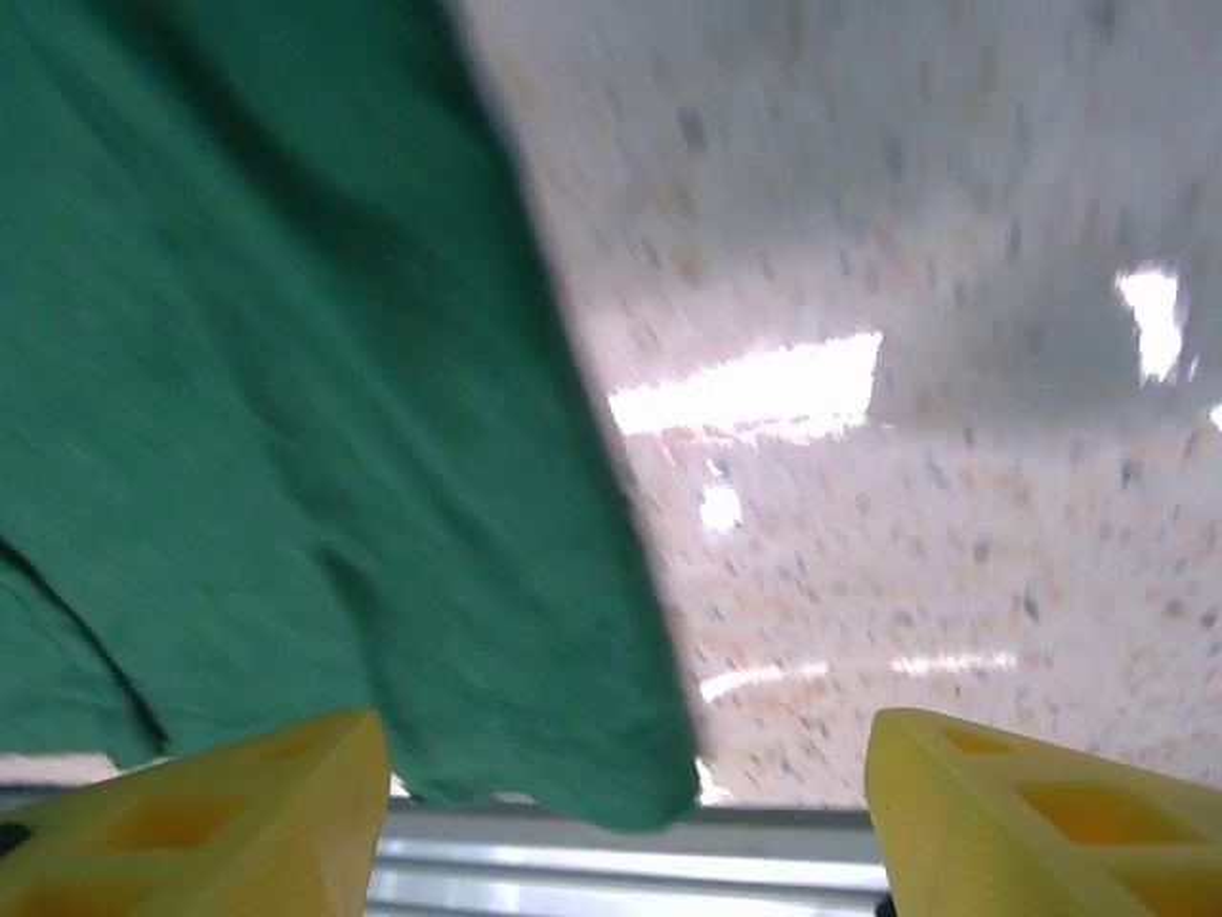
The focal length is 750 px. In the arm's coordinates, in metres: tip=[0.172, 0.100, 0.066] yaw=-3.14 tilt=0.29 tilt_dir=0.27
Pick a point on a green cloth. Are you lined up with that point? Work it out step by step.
Green cloth: pixel (308, 478)
Going straight down, the gripper lands at: (707, 500)
Offset right in the picture ~ -0.087 m
Offset up in the picture ~ -0.008 m, after correcting for the viewing angle (in raw pixels, the point is above the landing spot)
Picture right, in the arm's axes = (cos(yaw), sin(yaw)) = (cos(-3.14), sin(-3.14)) = (-1.000, -0.002)
Picture up, in the arm's axes = (-sin(yaw), cos(yaw)) = (0.002, -1.000)
Move = offset right * picture right + offset up * picture up = -0.087 * (-1.000, -0.002) + (-0.008) * (0.002, -1.000) = (0.087, 0.008) m
Goal = tip + move = (0.172, 0.100) + (0.087, 0.008) = (0.259, 0.108) m
Length of the move = sqrt(0.087**2 + 0.008**2) = 0.087 m
Lined up (within 0.02 m)? 0.087 >= 0.02, so no
